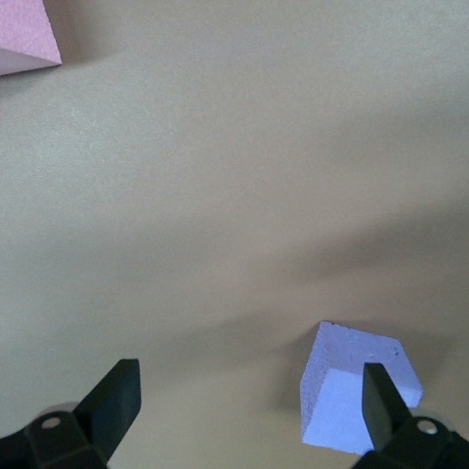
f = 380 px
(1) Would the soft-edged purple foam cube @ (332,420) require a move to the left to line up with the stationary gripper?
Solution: yep
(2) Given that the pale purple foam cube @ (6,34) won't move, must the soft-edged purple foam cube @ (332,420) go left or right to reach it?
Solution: left
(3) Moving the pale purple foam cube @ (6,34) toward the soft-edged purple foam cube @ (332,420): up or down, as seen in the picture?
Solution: down
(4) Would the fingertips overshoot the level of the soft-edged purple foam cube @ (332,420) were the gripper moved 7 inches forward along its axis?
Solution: yep
